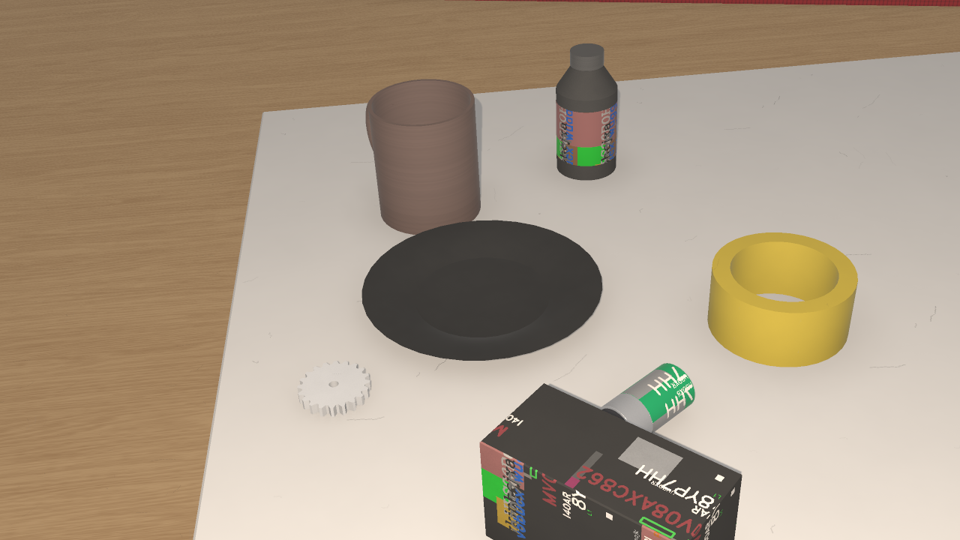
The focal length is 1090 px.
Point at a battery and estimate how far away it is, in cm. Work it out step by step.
Position in the image: (654, 398)
Edge pixels: (637, 382), (665, 423)
Span in pixels = √((665 − 637)² + (423 − 382)²) = 50 px
Actual span ≈ 3.2 cm
Distance from the camera = focal length × actual span / span in pixels = 1090 × 3.2 / 50 = 69.8 cm
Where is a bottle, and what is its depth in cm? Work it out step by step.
Position in the image: (586, 116)
Edge pixels: (586, 43), (586, 180)
Span in pixels = 180 − 43 = 137 px
Actual span ≈ 12.3 cm
Distance from the camera = focal length × actual span / span in pixels = 1090 × 12.3 / 137 = 97.9 cm
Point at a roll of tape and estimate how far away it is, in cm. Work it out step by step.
Position in the image: (780, 322)
Edge pixels: (709, 291), (853, 307)
Span in pixels = √((853 − 709)² + (307 − 291)²) = 145 px
Actual span ≈ 9.8 cm
Distance from the camera = focal length × actual span / span in pixels = 1090 × 9.8 / 145 = 73.7 cm
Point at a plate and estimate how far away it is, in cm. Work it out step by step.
Position in the image: (481, 290)
Edge pixels: (361, 290), (601, 290)
Span in pixels = 601 − 361 = 240 px
Actual span ≈ 18.6 cm
Distance from the camera = focal length × actual span / span in pixels = 1090 × 18.6 / 240 = 84.5 cm
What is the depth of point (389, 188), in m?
0.922
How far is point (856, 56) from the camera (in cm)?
309.0
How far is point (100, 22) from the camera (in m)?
3.605
